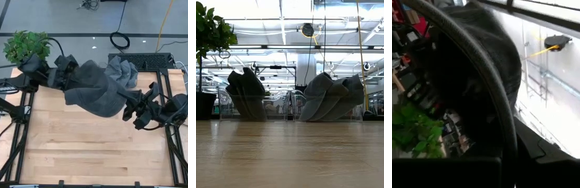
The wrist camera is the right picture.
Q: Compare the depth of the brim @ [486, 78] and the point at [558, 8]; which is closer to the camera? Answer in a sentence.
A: The brim @ [486, 78] sits closer.
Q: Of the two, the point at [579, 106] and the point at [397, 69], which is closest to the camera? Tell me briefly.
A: The point at [397, 69], by the look of it.
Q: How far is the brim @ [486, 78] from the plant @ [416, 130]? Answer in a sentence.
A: It comes to 0.50 metres.
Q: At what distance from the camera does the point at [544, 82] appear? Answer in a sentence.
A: That's 3.47 metres.
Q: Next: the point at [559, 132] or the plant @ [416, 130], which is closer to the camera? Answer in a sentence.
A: It's the plant @ [416, 130].
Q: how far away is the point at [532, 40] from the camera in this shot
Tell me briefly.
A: 3.29 metres, roughly.
